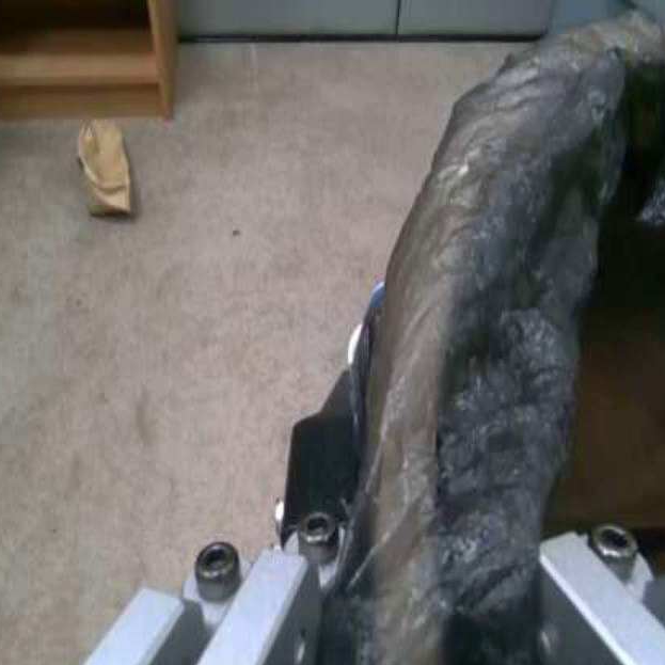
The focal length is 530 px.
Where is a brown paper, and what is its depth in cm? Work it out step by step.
Location: (98, 147)
Edge pixels: (83, 172), (127, 163)
Size in the image = √((127 − 83)² + (172 − 163)²) = 45 px
Real size ≈ 7.5 cm
Depth = focal length × real size / size in the image = 530 × 7.5 / 45 = 88.3 cm
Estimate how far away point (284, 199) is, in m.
1.018
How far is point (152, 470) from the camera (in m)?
0.661
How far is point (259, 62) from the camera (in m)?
1.348
